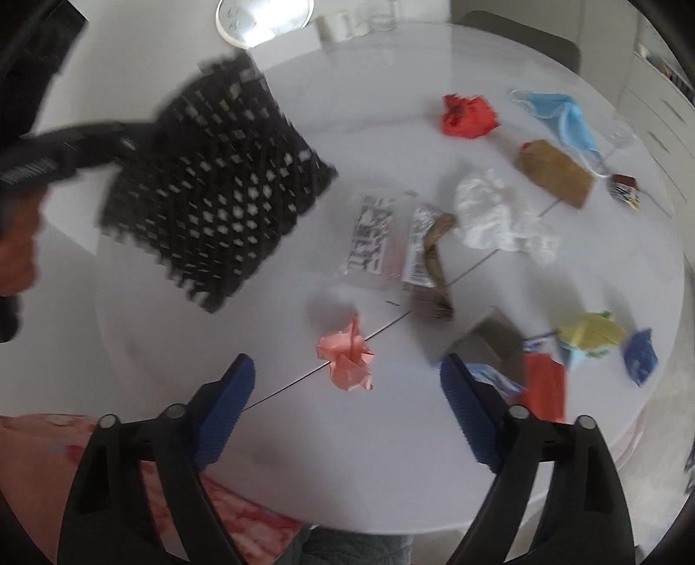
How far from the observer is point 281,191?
131 mm

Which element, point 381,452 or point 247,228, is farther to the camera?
point 381,452

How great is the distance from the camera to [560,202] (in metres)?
0.215

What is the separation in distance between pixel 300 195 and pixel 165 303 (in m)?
0.233

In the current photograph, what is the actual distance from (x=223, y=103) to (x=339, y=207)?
0.165 m

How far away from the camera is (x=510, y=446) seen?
60mm

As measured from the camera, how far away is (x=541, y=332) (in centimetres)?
17.6

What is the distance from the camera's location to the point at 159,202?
0.378ft

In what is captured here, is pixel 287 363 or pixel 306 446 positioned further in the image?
pixel 287 363

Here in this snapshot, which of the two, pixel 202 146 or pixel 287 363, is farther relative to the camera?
pixel 287 363

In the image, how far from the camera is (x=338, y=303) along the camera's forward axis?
22.1 centimetres

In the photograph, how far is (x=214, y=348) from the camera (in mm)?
227

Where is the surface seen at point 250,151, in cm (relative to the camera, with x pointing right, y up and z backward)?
(-5.0, 7.1, -12.1)

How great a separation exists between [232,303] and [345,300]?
0.363ft

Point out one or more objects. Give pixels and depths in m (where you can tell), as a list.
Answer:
- crumpled pink paper (348, 352): 0.189 m
- round wall clock (259, 18)
- small snack wrapper (624, 189)

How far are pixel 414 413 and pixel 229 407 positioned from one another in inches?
5.44

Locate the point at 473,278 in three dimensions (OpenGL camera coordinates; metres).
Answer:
(0.106, 0.007, -0.206)

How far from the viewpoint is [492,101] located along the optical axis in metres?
0.299
